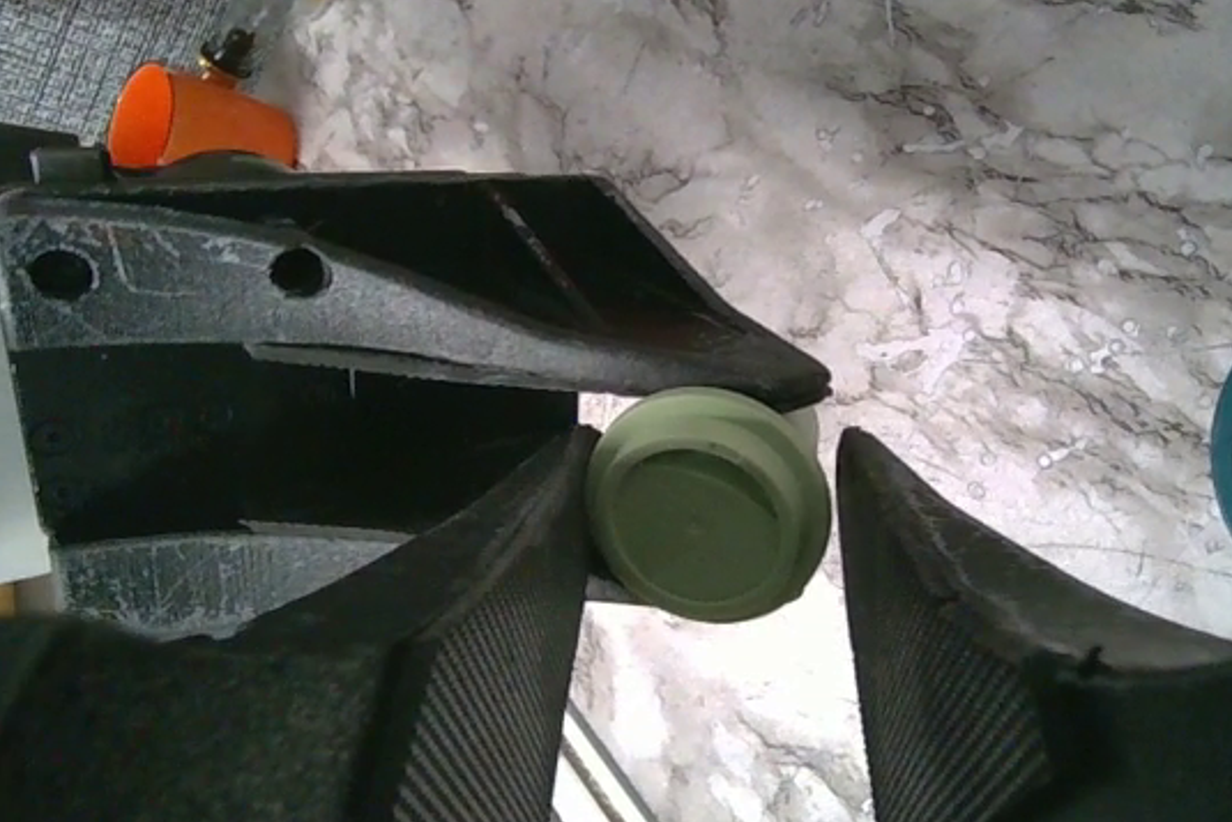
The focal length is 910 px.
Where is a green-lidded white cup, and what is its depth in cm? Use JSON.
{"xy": [708, 486], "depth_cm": 12.4}
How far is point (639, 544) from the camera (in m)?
0.132
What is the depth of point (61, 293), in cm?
13.2
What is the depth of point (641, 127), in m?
0.446
